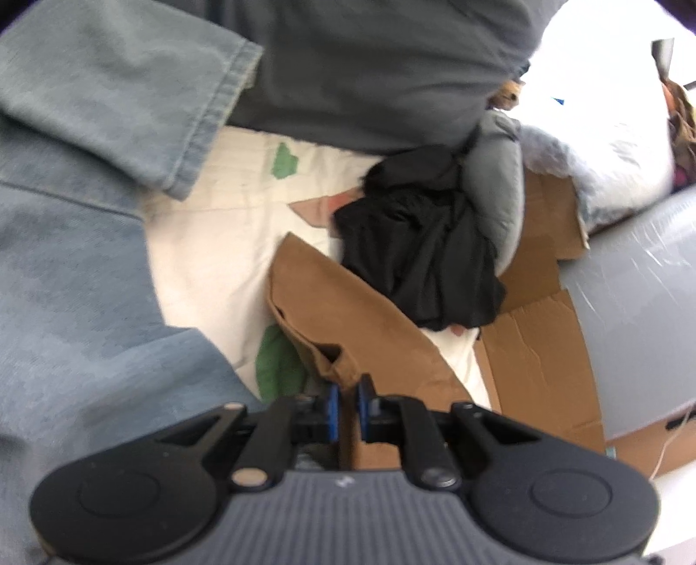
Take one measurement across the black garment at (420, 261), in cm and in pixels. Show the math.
Physical span: about 20.4 cm
Edges: (379, 163), (447, 326)
Span in the image = sqrt((447 - 379)^2 + (326 - 163)^2) = 177 px
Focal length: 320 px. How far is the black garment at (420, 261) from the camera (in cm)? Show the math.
Distance = focal length * physical span / span in the image = 320 * 20.4 / 177 = 36.9 cm
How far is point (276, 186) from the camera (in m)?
0.300
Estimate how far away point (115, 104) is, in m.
0.120
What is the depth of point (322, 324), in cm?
26.8
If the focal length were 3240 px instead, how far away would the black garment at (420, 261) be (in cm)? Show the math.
Distance = focal length * physical span / span in the image = 3240 * 20.4 / 177 = 373.4 cm
